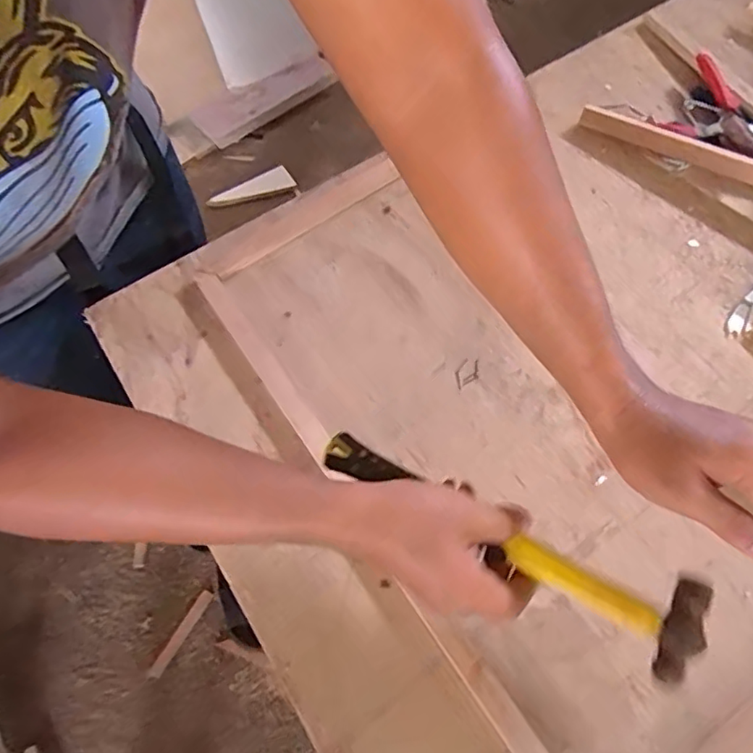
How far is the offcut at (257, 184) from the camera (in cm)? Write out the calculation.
Endpoints: (206, 204), (293, 178)
Physical size ≈ 26.6 cm
Apparent size = sqrt((293 - 206)^2 + (204 - 178)^2) = 91 px
Focal length ≈ 580 px
Distance = focal length * physical size / apparent size = 580 * 26.6 / 91 = 169.5 cm
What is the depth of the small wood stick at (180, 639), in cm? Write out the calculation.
Endpoints: (210, 591), (150, 679)
Physical size ≈ 22.2 cm
Apparent size = sqrt((210 - 150)^2 + (679 - 591)^2) = 107 px
Distance = focal length * physical size / apparent size = 580 * 22.2 / 107 = 120.3 cm
